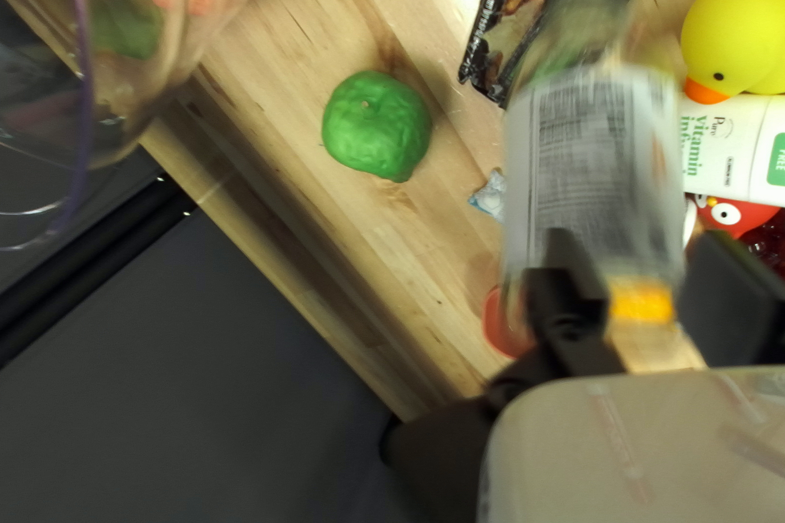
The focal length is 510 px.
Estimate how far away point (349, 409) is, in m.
0.657
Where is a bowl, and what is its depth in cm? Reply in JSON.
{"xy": [51, 144], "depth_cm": 45.9}
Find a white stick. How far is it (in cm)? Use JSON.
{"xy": [756, 152], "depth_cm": 26.3}
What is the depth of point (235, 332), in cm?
56.3
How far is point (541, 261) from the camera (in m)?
0.163
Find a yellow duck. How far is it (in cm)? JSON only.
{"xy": [770, 44], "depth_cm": 22.6}
